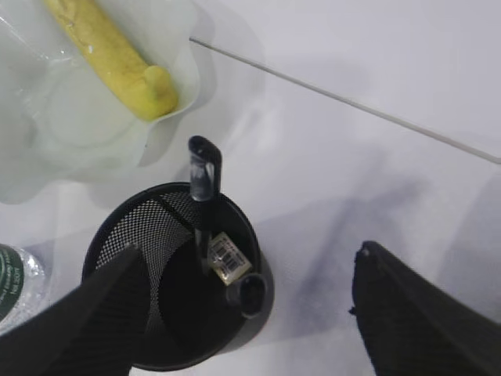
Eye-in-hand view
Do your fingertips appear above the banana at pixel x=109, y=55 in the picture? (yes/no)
No

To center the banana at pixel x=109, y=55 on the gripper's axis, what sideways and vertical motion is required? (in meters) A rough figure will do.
0.11 m left, then 0.03 m up

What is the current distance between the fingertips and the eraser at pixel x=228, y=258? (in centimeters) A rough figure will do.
14 cm

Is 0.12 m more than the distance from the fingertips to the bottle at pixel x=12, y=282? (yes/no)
No

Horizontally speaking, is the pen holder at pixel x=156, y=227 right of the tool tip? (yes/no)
No

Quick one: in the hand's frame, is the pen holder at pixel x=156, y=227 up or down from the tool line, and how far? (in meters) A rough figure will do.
0.05 m down

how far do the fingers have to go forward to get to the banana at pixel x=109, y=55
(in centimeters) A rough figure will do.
23 cm

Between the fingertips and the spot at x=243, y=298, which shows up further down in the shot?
The spot at x=243, y=298

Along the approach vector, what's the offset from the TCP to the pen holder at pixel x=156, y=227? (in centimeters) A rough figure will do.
9 cm

